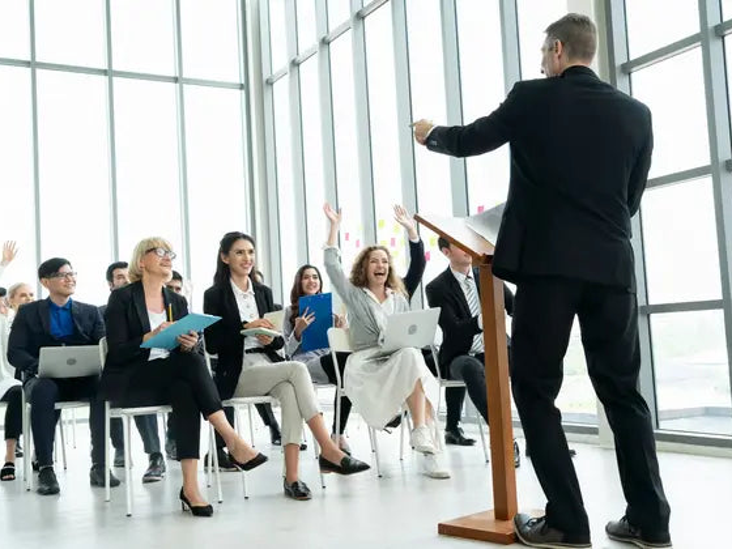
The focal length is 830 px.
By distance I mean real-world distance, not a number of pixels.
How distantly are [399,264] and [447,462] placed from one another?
9.86ft

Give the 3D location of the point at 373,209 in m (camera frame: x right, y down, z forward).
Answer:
(0.07, -0.61, 7.84)

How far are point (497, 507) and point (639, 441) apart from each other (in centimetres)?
60

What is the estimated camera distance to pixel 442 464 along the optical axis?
4.37m

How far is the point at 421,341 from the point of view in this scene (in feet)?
14.9

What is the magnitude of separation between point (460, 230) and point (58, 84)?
7.05 metres

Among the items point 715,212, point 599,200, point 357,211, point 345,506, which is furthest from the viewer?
point 357,211

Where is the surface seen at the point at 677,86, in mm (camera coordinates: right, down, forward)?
(1871, -1126, 5042)

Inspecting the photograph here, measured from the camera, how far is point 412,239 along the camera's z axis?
5017mm

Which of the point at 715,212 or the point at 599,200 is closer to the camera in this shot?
the point at 599,200

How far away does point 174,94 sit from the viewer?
9241 mm

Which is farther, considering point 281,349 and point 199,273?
point 199,273

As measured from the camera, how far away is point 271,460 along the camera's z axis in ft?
17.0

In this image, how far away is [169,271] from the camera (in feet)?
13.2

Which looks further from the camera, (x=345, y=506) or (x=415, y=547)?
(x=345, y=506)

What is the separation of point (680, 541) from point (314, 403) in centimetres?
169

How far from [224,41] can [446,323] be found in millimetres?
6121

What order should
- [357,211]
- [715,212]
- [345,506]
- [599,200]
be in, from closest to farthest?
[599,200]
[345,506]
[715,212]
[357,211]

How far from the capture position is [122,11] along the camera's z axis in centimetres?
903

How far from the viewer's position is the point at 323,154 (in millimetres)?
8580

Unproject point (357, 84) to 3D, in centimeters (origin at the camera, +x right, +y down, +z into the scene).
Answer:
(-8, -181, 795)

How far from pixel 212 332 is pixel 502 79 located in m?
3.25

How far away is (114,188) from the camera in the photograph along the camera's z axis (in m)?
8.65
